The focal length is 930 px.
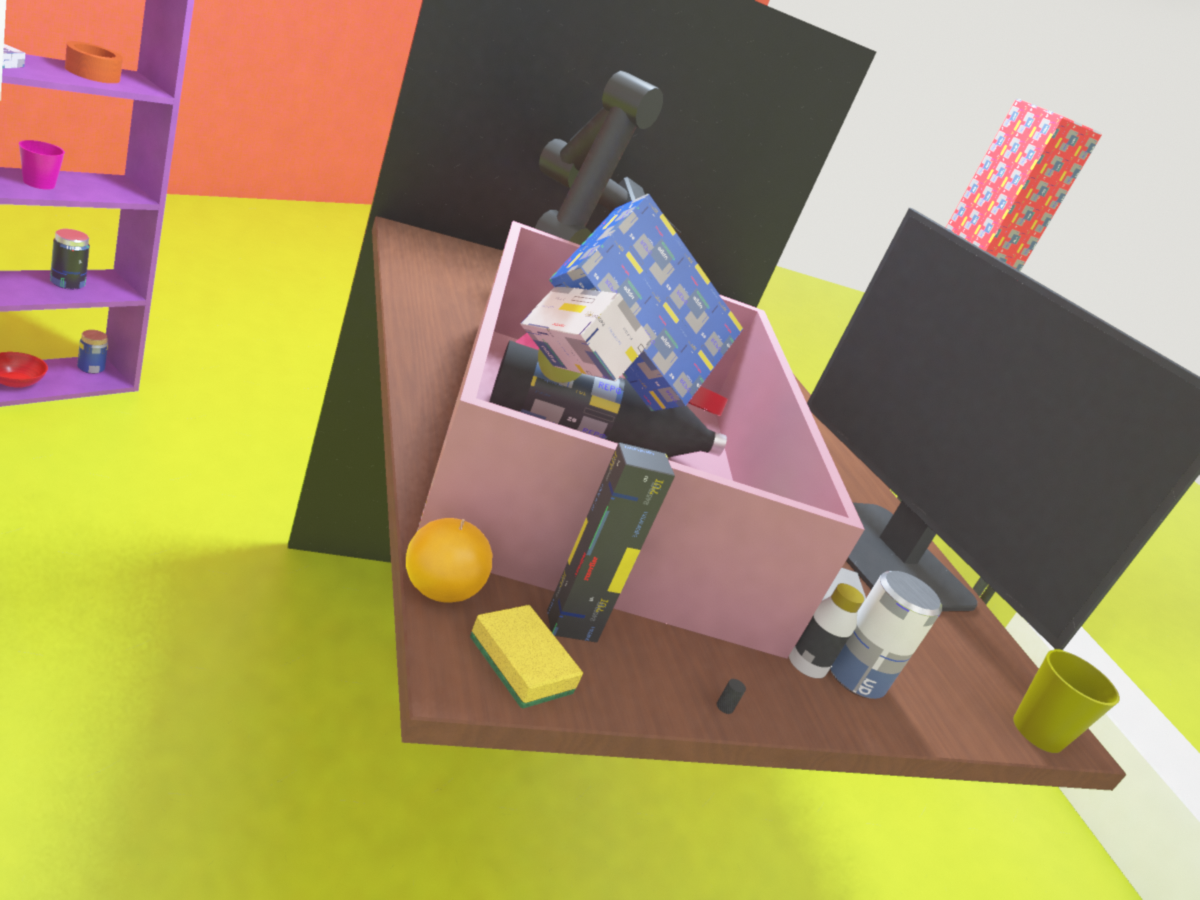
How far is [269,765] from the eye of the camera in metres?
1.55

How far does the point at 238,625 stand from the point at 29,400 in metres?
0.83

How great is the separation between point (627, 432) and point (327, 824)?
84.3 centimetres

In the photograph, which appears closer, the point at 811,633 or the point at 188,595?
the point at 811,633

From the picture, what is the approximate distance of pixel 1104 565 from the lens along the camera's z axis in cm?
98.1

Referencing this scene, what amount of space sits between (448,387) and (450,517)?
367mm

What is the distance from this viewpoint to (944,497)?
1.16m

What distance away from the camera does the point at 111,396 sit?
226.7 centimetres

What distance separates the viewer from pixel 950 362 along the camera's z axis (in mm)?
1174

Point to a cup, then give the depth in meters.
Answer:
(1060,704), 0.957 meters

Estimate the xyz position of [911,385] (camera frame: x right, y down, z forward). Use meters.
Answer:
(0.410, -0.085, 1.225)

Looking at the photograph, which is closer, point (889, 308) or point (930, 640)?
point (930, 640)

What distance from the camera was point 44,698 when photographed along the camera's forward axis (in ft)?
4.95

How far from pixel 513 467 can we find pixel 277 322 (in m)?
2.29

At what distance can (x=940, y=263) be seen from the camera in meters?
1.20

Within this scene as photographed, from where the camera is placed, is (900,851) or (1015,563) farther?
(900,851)

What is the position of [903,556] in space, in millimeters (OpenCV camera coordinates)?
(400, 140, 1224)

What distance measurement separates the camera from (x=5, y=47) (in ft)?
5.86
